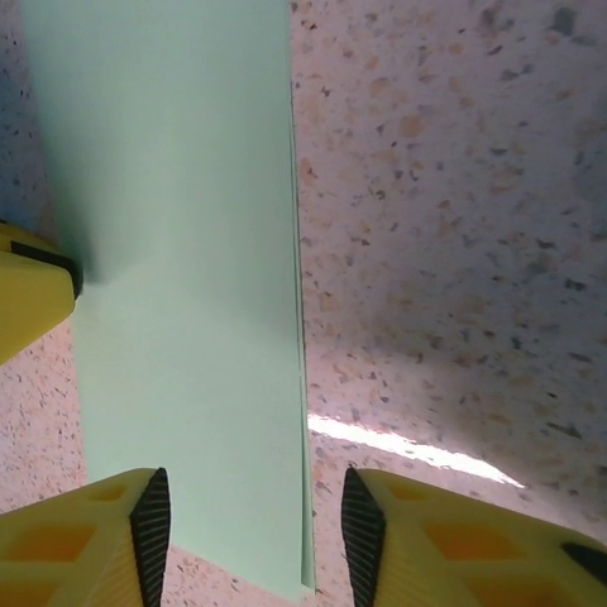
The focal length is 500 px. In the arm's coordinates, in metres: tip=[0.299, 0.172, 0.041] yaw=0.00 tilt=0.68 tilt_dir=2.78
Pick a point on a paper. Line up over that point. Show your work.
Paper: pixel (163, 95)
Where the gripper would land: (339, 425)
Offset right in the image ≈ -0.052 m
Offset up in the image ≈ 0.081 m
Image right, in the arm's axes = (cos(yaw), sin(yaw)) = (cos(0.00), sin(0.00)) = (1.000, 0.000)
Image up, in the arm's axes = (-sin(yaw), cos(yaw)) = (0.000, 1.000)
Move = offset right * image right + offset up * image up = -0.052 * (1.000, 0.000) + 0.081 * (0.000, 1.000) = (-0.052, 0.081) m
Target = tip + move = (0.299, 0.172) + (-0.052, 0.081) = (0.247, 0.253) m
Distance to move = sqrt((-0.052)^2 + 0.081^2) = 0.096 m
Lined up before moving (within 0.02 m)? 0.096 >= 0.02, so no
